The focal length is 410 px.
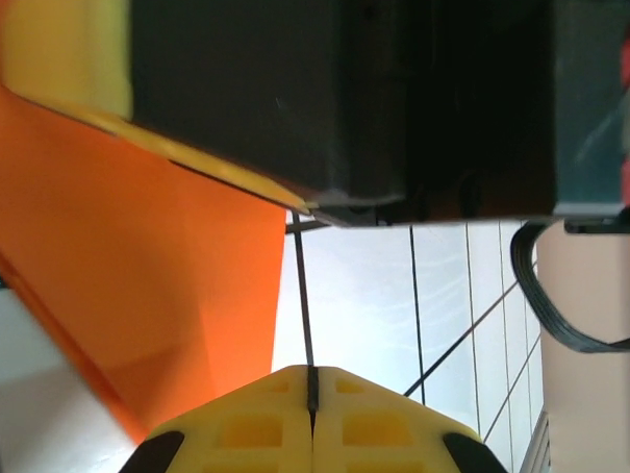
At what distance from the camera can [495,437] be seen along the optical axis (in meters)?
0.366

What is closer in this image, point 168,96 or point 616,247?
point 168,96

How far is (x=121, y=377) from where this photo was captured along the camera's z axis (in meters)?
0.099

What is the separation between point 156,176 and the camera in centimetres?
10.8

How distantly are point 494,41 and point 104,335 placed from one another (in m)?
0.098

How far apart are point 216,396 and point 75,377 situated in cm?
4.3

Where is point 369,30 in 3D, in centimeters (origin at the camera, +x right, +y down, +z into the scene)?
(0.9, -3.4, 6.8)

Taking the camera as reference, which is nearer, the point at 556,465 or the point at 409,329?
the point at 409,329

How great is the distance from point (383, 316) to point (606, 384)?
0.514 m

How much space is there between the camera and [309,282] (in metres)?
0.159

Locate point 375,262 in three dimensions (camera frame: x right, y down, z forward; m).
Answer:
(0.029, 0.012, 0.201)

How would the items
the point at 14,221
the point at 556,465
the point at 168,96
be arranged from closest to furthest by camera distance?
the point at 168,96 → the point at 14,221 → the point at 556,465

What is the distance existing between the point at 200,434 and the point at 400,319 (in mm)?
171

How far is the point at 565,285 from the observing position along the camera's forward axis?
55.0 cm

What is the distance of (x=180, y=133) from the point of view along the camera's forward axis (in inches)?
2.41

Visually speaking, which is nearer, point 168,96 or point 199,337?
point 168,96

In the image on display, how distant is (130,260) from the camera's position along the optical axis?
0.101 metres

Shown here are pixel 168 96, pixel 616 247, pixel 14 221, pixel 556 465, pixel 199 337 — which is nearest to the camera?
pixel 168 96

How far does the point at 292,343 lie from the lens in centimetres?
15.0

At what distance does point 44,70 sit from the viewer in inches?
2.71

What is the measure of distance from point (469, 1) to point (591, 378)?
0.643m

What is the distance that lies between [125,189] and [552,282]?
0.591 metres

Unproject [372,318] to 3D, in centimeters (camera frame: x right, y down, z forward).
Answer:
(2.7, 3.9, 19.7)
